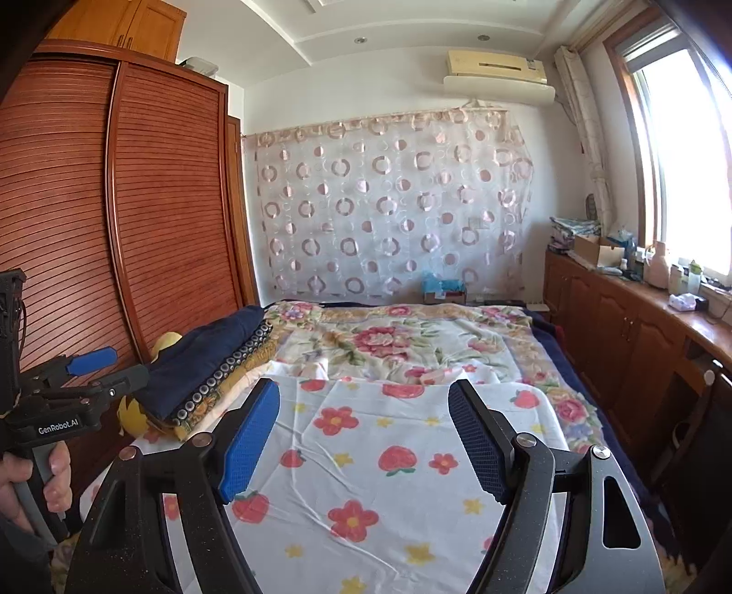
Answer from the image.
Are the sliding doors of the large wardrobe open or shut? The wardrobe's sliding doors are shut.
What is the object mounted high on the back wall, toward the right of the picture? It is a wall-mounted air conditioner.
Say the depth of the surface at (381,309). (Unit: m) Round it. 1.5
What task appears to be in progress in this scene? Someone appears to be using hand-held grippers to make the bed or to spread or fold a patterned sheet on it.
